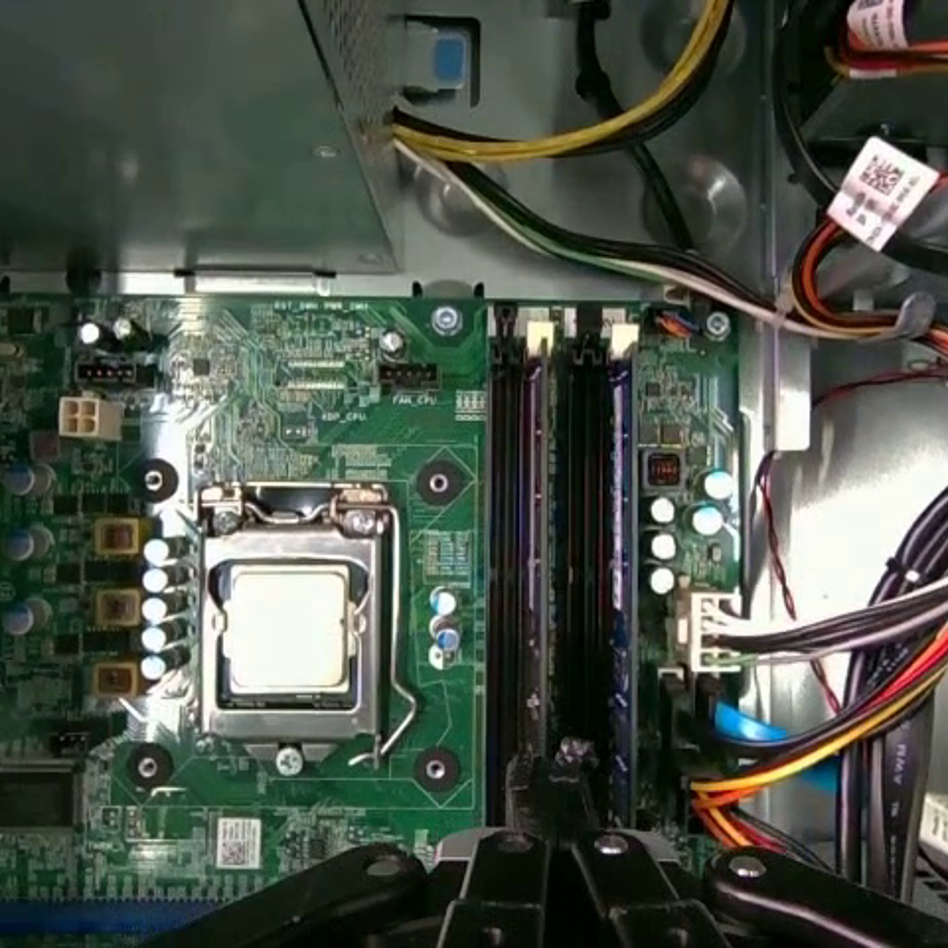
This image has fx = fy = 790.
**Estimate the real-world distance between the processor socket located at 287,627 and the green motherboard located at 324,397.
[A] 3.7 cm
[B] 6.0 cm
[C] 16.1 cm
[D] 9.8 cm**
[B]

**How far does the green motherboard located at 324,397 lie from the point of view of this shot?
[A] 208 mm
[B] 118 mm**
[A]

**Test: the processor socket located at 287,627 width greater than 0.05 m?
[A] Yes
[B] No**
[B]

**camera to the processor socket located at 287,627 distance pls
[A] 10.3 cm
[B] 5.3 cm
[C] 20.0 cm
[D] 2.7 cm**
[C]

